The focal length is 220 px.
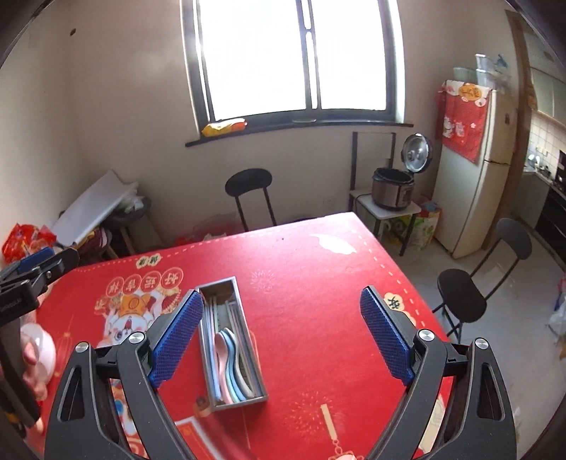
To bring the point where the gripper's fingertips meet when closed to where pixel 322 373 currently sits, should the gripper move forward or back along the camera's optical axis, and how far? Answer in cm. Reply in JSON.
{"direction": "forward", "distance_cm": 19.7}

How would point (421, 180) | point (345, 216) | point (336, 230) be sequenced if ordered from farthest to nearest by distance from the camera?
point (421, 180), point (345, 216), point (336, 230)

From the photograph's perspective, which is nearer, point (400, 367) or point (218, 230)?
point (400, 367)

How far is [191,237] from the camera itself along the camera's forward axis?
131.5cm

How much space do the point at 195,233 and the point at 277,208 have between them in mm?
568

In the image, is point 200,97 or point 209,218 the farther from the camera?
point 209,218

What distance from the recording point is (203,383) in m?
0.320

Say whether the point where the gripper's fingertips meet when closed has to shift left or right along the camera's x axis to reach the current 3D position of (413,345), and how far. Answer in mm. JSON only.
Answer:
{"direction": "right", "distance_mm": 51}

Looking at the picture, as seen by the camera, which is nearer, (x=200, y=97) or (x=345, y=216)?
(x=345, y=216)

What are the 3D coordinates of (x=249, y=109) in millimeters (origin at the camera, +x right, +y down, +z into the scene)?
(-180, -775, 1185)

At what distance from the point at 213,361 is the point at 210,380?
5.0 centimetres

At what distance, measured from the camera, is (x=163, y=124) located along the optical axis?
100.2 centimetres

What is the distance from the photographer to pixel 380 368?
1.025 feet

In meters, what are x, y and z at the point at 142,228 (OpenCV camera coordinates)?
(-0.891, -0.044, 1.223)

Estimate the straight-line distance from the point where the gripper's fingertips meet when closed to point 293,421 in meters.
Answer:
0.296

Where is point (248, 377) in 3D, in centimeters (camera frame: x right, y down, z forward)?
(-5.3, 24.9, 32.5)

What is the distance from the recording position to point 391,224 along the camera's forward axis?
155.9 centimetres

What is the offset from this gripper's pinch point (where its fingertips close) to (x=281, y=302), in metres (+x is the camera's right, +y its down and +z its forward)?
(0.003, 0.109, 0.336)

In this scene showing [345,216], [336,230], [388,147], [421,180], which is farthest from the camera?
[421,180]

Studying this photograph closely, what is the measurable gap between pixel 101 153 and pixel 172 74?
0.655 m

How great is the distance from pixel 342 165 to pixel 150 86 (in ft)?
4.317

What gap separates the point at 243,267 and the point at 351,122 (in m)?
1.159

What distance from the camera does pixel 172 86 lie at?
891mm

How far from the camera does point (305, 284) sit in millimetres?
498

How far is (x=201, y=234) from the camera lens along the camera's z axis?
1.326 metres

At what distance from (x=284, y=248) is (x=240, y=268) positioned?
5.28 inches

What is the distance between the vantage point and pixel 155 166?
111.8 cm
